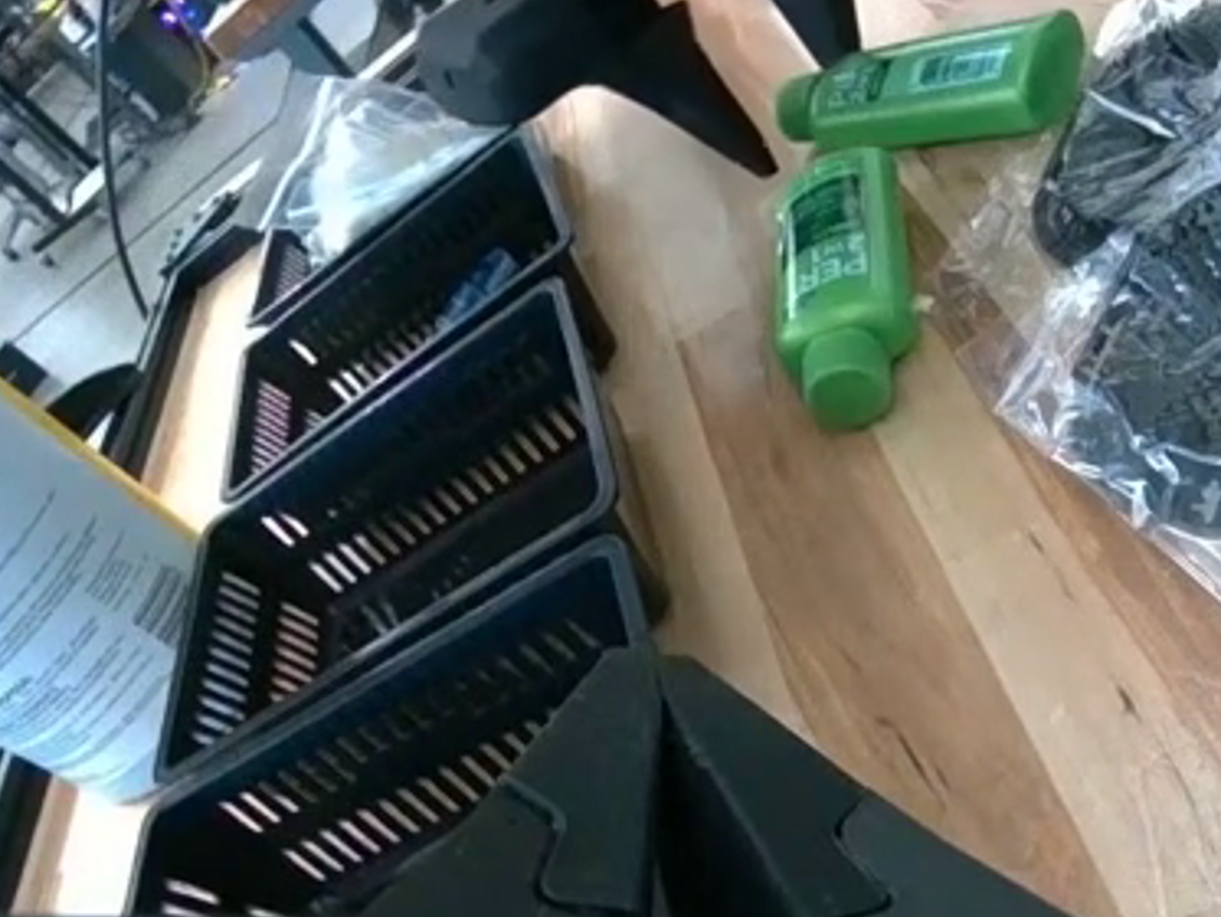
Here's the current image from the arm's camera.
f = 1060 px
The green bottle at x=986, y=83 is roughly 3 cm across.
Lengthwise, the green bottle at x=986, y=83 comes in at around 9 cm.
